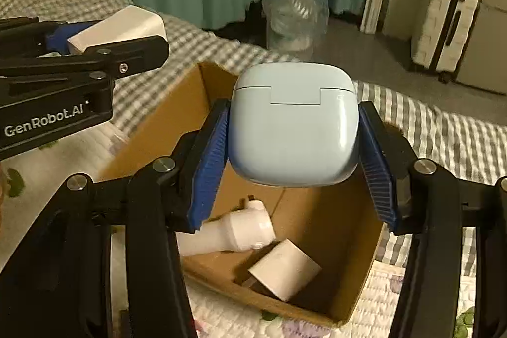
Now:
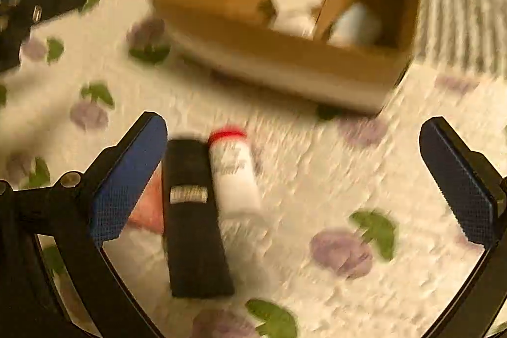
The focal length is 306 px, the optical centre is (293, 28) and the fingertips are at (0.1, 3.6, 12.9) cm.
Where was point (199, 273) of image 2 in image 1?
out of view
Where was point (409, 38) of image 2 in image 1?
[349, 309]
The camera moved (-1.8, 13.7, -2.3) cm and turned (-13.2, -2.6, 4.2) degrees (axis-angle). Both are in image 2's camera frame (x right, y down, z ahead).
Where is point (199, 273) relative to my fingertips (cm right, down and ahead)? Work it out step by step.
Match in image 1: out of view, so can't triangulate
Estimated depth ≈ 14.4 cm
Right of the camera ≈ -6.1 cm
Down from the camera ≈ 16.0 cm
From the fingertips = (right, down, depth) − fingertips = (-6.1, 16.0, 14.4) − (0.1, 3.6, 12.9) = (-6.2, 12.4, 1.5) cm
Between the fingers? no
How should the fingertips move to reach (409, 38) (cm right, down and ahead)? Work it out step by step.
Match in image 1: (349, 309)
Lens distortion: too large to triangulate
Estimated depth ≈ 20.3 cm
Right of the camera ≈ 8.1 cm
Down from the camera ≈ 0.8 cm
From the fingertips = (right, down, depth) − fingertips = (8.1, 0.8, 20.3) − (0.1, 3.6, 12.9) = (8.0, -2.8, 7.4) cm
Between the fingers? no
